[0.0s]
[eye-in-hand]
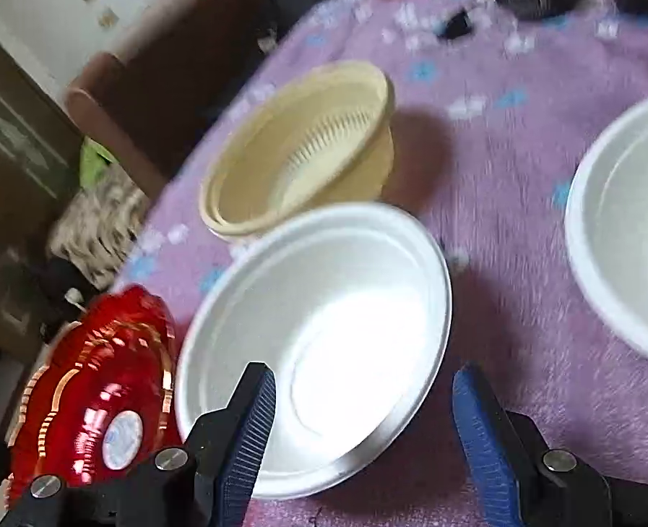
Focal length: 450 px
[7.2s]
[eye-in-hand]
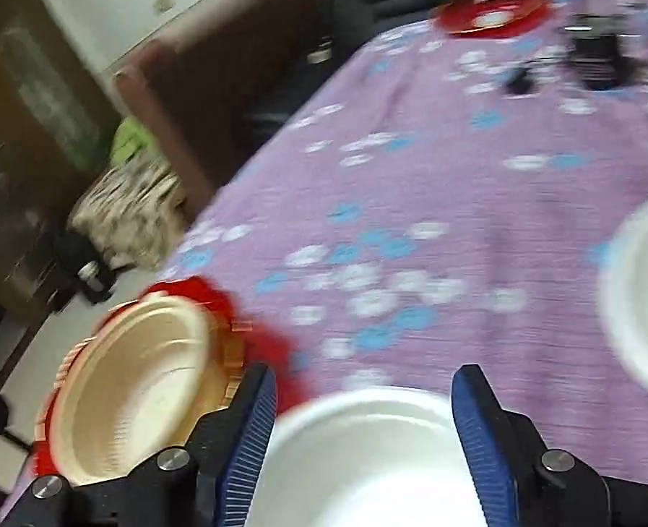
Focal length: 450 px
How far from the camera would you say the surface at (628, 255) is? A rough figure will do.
7 inches
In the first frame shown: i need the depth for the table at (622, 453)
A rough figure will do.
5 inches
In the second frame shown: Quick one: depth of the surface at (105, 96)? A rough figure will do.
116 inches
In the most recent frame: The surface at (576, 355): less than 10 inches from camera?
Yes
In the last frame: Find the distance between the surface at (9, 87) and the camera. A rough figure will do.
92 inches
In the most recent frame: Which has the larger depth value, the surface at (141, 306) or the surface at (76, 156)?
The surface at (76, 156)
